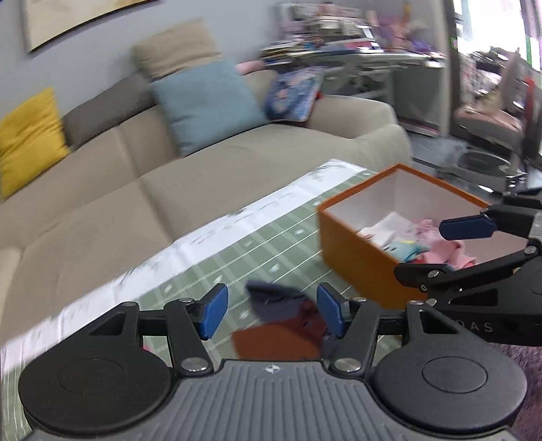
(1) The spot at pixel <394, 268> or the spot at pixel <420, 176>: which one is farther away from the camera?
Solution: spot at pixel <420, 176>
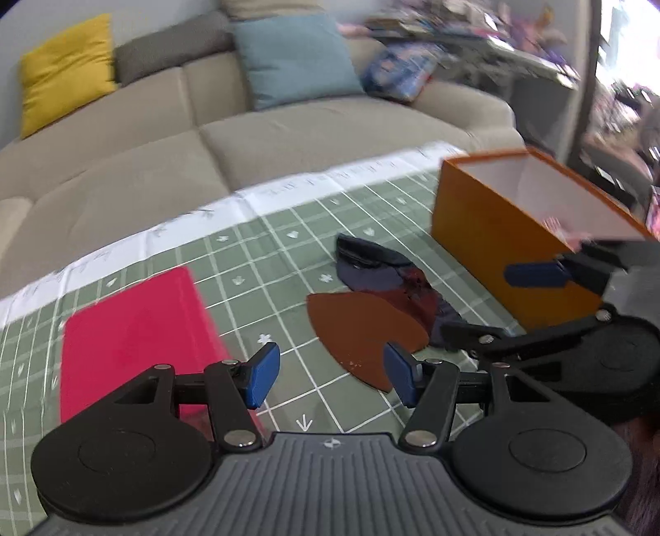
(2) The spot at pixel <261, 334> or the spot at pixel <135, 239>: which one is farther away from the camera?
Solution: spot at pixel <135, 239>
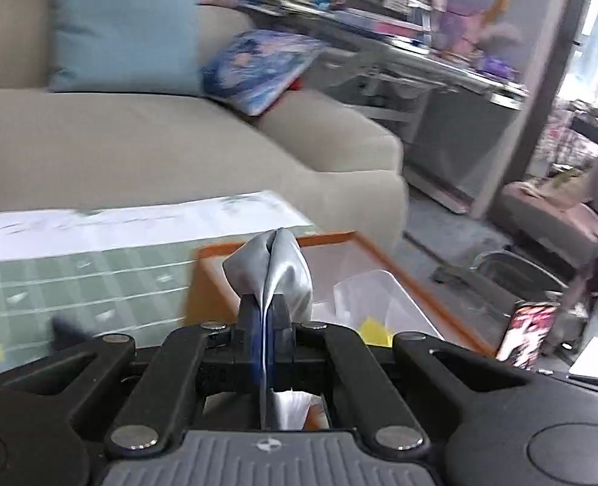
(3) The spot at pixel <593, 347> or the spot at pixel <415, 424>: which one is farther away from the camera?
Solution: spot at pixel <593, 347>
